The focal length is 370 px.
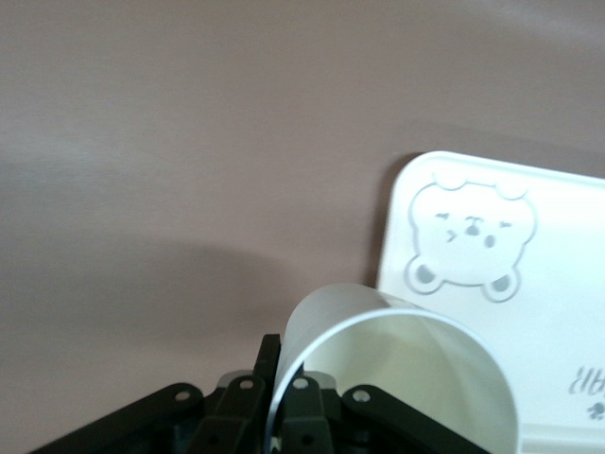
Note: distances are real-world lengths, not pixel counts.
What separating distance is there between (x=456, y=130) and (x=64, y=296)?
11.65 inches

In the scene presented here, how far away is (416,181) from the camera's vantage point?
0.857 ft

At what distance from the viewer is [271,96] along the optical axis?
24.8 cm

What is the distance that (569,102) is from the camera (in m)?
0.275

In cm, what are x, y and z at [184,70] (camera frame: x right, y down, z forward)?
(-7.9, -10.5, 23.9)

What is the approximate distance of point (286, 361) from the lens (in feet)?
0.414

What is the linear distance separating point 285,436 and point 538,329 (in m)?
0.276

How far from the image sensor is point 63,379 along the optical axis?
247 millimetres

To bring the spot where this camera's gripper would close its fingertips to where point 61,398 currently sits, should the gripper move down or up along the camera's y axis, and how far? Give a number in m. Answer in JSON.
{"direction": "down", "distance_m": 0.052}

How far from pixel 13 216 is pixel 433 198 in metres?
0.283

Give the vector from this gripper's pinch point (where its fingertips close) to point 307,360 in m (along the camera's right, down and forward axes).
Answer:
(0.011, 0.004, 0.023)

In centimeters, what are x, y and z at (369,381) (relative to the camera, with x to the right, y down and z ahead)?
(3.4, 8.0, 19.5)

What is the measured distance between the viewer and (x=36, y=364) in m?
0.244

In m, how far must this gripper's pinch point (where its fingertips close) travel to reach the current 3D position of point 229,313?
0.103

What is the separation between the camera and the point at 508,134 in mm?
271

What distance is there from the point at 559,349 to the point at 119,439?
1.058ft

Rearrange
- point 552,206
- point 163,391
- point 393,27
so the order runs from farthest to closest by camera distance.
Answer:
point 552,206, point 393,27, point 163,391

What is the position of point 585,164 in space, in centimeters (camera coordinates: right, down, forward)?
(21.7, -5.2, 28.1)

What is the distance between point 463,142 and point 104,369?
0.988 feet

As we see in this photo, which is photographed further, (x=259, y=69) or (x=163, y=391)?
(x=259, y=69)

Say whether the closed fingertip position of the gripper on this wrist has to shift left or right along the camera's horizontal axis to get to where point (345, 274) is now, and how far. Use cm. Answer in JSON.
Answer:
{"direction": "right", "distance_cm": 3.9}

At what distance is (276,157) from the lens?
9.91 inches

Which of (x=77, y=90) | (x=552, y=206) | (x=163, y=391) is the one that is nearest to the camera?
(x=163, y=391)

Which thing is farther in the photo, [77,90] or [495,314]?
[495,314]

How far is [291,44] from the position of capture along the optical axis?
0.246 metres

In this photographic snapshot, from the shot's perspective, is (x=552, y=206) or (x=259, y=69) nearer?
(x=259, y=69)

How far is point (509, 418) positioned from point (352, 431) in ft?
0.242
